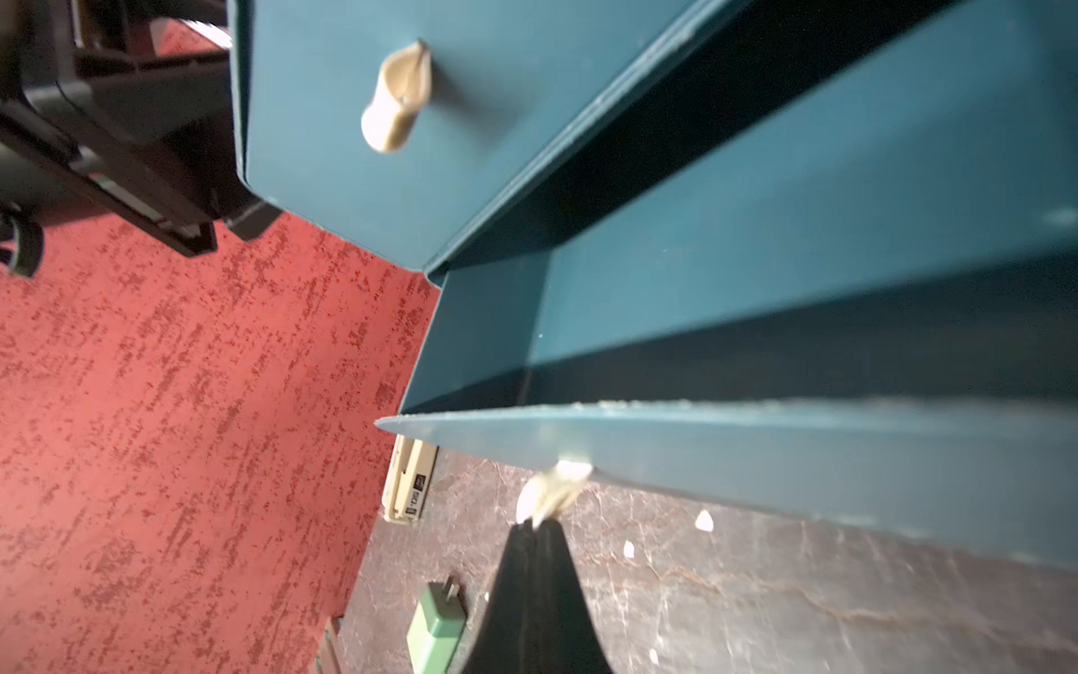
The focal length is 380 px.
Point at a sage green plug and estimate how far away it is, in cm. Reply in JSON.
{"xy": [437, 632], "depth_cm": 28.7}
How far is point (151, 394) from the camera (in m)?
0.486
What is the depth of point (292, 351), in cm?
58.5
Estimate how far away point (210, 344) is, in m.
0.529
